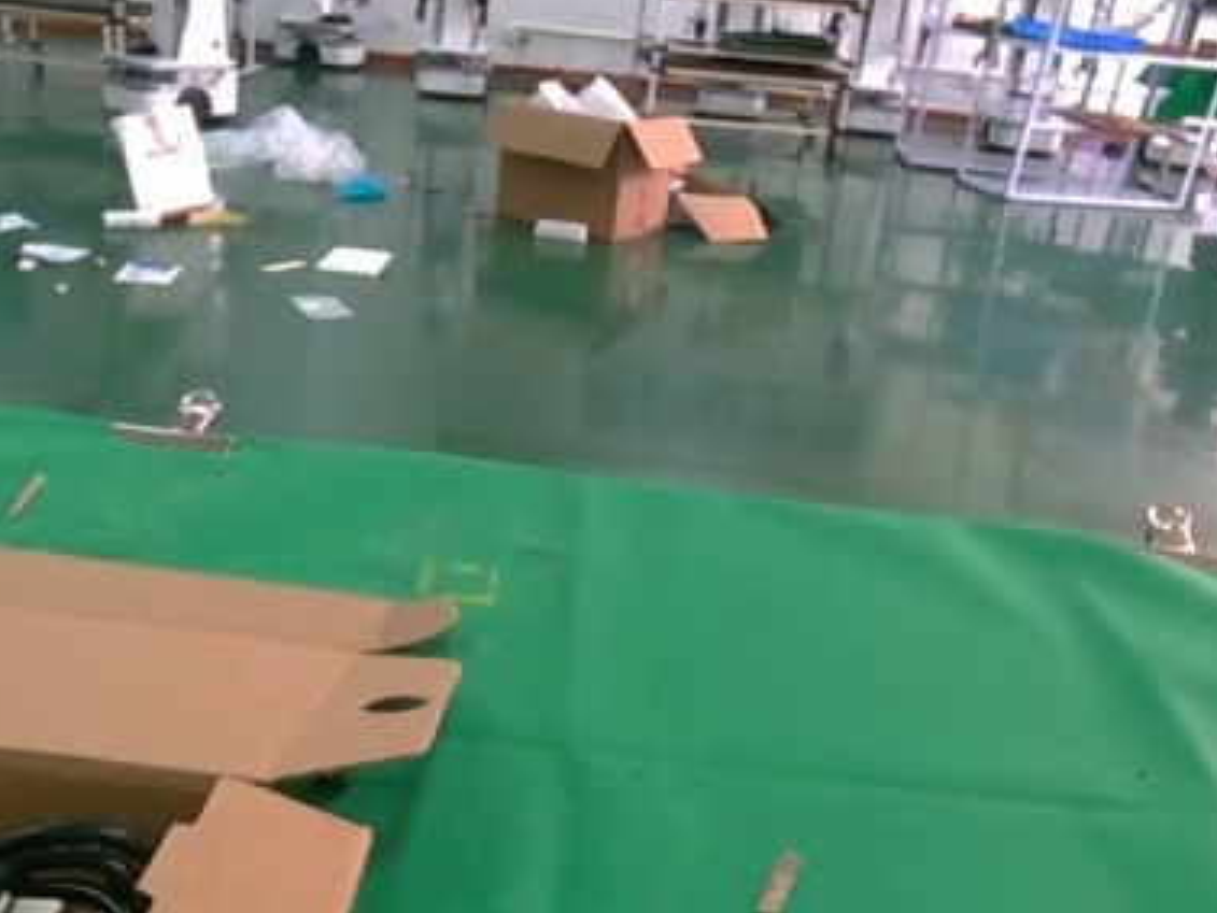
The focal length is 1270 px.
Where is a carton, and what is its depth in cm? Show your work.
Location: (595, 172)
Edge pixels: (502, 163), (669, 183)
Span in pixels = sqrt((669 - 502)^2 + (183 - 163)^2) = 168 px
Real span: about 57.4 cm
Depth = focal length * real span / span in pixels = 1270 * 57.4 / 168 = 433.9 cm
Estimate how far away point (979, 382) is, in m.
3.56
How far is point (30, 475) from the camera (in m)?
0.69
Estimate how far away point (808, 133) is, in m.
5.73
